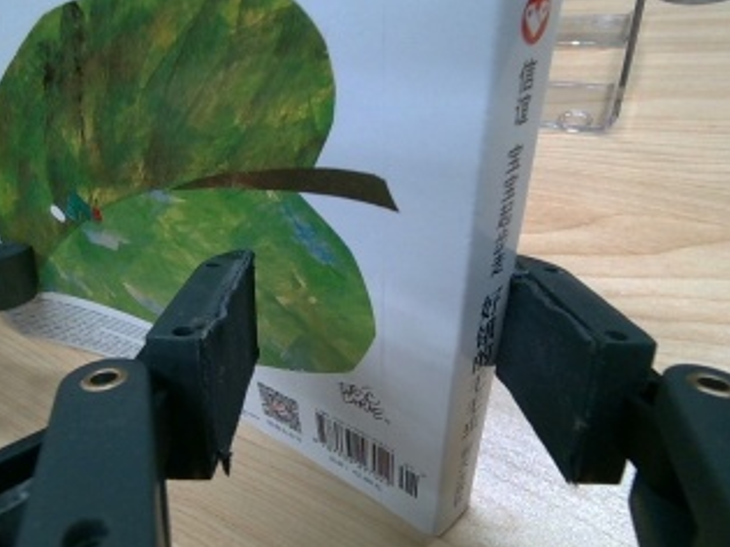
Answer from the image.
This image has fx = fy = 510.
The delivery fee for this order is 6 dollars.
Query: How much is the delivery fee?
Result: 6 dollars
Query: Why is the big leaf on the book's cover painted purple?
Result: The leaf on the cover is actually green, not purple.
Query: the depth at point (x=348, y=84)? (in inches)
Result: 2.7 inches
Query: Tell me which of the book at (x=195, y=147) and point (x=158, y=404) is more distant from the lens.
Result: the book at (x=195, y=147)
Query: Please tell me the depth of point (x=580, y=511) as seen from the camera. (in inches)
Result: 5.2 inches
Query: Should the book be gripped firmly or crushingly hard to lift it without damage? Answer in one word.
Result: Firmly
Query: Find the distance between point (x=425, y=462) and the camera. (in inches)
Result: 3.9 inches
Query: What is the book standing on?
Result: The book is standing on a light wooden surface.
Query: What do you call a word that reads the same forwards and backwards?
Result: A word that reads the same in both directions is called a palindrome.
